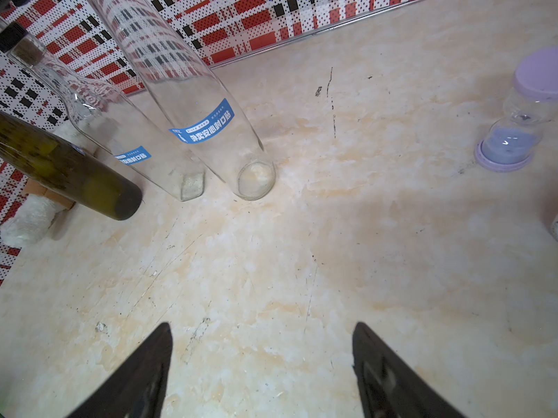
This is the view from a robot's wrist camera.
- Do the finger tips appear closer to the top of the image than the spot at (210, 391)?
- Yes.
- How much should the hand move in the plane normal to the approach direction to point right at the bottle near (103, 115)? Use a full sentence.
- Move the gripper 18.3 cm to the left and 5.4 cm up.
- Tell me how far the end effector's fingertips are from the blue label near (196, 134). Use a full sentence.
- Right now, the blue label near (196, 134) is 19.8 cm from the gripper tips.
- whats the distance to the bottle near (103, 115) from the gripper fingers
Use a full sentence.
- The gap between the jaw tips and the bottle near (103, 115) is about 29.4 cm.
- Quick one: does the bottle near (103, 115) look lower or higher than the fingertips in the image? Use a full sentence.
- In the image, the bottle near (103, 115) appears higher than the fingertips.
